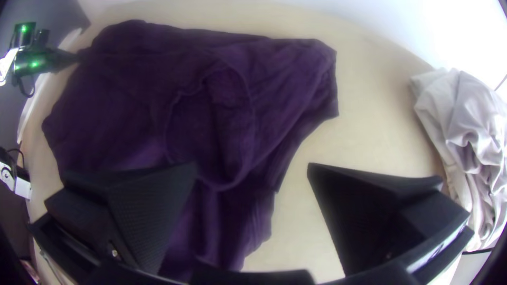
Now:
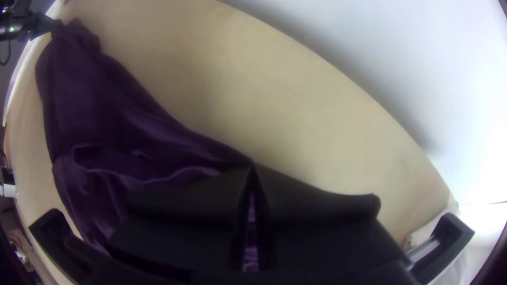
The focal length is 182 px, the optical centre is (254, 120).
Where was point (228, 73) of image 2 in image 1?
[243, 16]
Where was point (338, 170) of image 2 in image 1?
[321, 39]
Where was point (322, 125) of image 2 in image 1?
[302, 24]
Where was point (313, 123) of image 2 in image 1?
[296, 24]
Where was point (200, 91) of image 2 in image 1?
[230, 24]
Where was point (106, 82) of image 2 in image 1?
[165, 30]
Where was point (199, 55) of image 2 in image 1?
[224, 13]
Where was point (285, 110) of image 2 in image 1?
[279, 22]
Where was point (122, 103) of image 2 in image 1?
[181, 34]
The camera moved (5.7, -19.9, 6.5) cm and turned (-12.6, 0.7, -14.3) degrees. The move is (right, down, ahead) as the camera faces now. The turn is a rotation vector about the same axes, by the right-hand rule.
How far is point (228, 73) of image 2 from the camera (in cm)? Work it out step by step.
Same point in image 1: (243, 16)
Lens distortion: too large to triangulate
Estimated depth ~ 17.5 cm
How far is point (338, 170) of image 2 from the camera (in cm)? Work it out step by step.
Same point in image 1: (321, 39)
Lens distortion: too large to triangulate
Estimated depth ~ 15.9 cm
